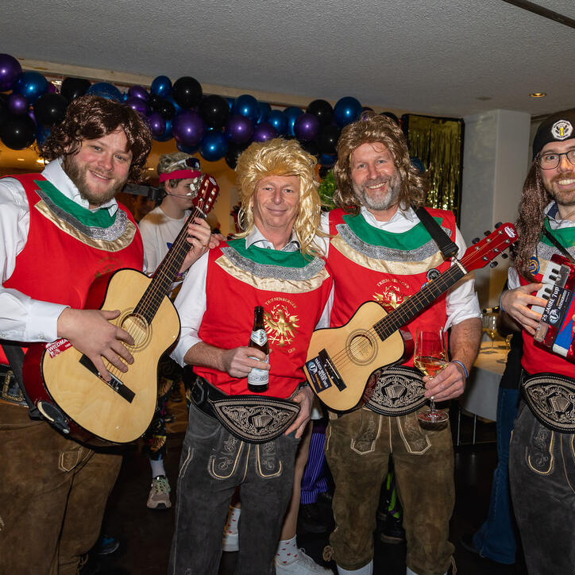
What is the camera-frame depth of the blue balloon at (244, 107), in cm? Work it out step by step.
Opposite edges: (234, 101), (260, 113)
Physical span across the view ~ 26.8 cm
Span in the image = sqrt((260 - 234)**2 + (113 - 101)**2) = 29 px
Focal length ~ 570 px
Distance from the camera = focal length * physical span / span in the image = 570 * 26.8 / 29 = 526.8 cm
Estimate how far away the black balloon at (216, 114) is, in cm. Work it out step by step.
Opposite edges: (215, 94), (215, 129)
Physical span across the view ~ 29.8 cm
Span in the image = 129 - 94 = 35 px
Distance from the camera = focal length * physical span / span in the image = 570 * 29.8 / 35 = 485.3 cm
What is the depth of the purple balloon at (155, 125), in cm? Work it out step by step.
Opposite edges: (151, 112), (160, 135)
Physical span across the view ~ 20.9 cm
Span in the image = sqrt((160 - 151)**2 + (135 - 112)**2) = 25 px
Distance from the camera = focal length * physical span / span in the image = 570 * 20.9 / 25 = 476.5 cm
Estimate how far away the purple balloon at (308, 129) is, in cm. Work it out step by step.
Opposite edges: (307, 112), (307, 142)
Physical span across the view ~ 27.9 cm
Span in the image = 142 - 112 = 30 px
Distance from the camera = focal length * physical span / span in the image = 570 * 27.9 / 30 = 530.1 cm
